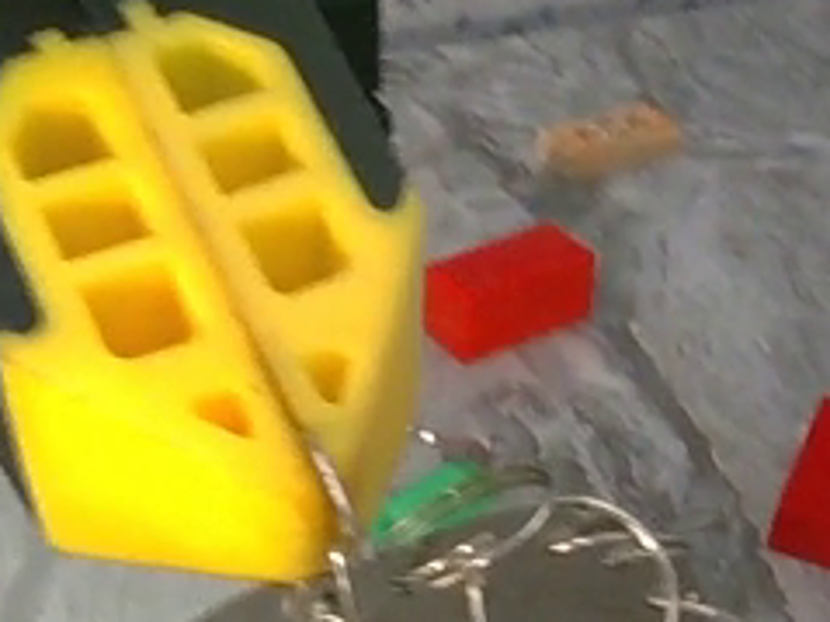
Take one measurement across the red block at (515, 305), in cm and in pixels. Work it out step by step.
Physical size: about 3.8 cm
Edges: (493, 244), (528, 339)
Apparent size = sqrt((528 - 493)^2 + (339 - 244)^2) = 101 px
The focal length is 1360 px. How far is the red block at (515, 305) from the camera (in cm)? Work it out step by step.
Depth = focal length * physical size / apparent size = 1360 * 3.8 / 101 = 51.2 cm
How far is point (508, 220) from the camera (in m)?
0.590
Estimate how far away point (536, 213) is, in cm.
59.5
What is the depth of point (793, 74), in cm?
70.0
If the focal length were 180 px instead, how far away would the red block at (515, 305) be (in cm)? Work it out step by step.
Depth = focal length * physical size / apparent size = 180 * 3.8 / 101 = 6.8 cm
